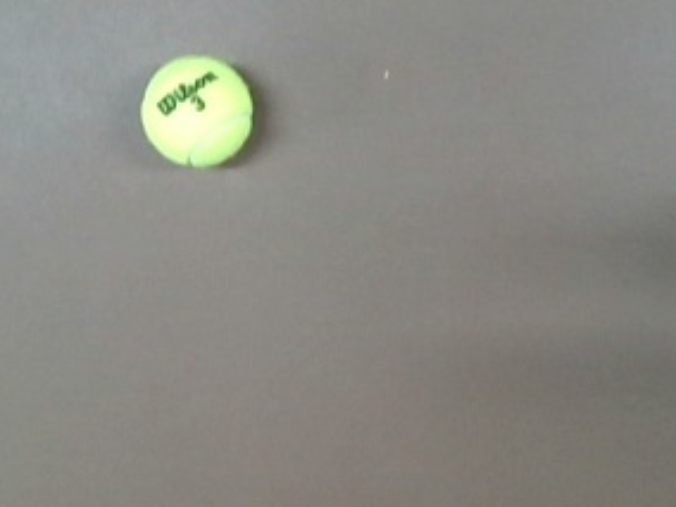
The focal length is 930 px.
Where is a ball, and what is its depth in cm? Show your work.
Location: (196, 113)
Edges: (187, 166), (208, 58)
Size in the image = √((208 − 187)² + (166 − 58)²) = 110 px
Real size ≈ 6.7 cm
Depth = focal length × real size ÷ size in the image = 930 × 6.7 ÷ 110 = 56.6 cm
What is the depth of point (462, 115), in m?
0.61
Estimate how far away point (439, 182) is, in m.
0.62
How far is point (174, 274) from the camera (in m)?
0.63
